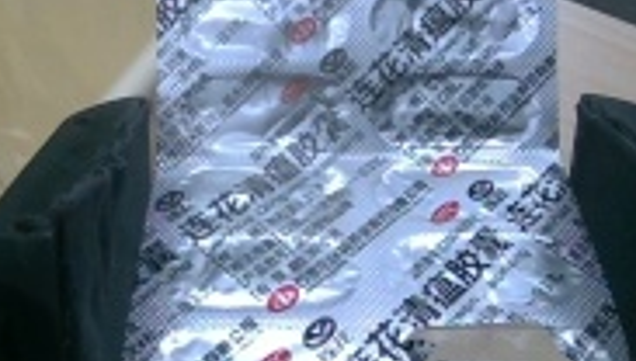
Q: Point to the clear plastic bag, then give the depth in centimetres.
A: This image doesn't seem to have a clear plastic bag in it.
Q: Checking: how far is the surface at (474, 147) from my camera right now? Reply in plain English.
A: About 8.7cm.
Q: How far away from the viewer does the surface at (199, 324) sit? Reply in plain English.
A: The camera is 8.0cm from the surface at (199, 324).
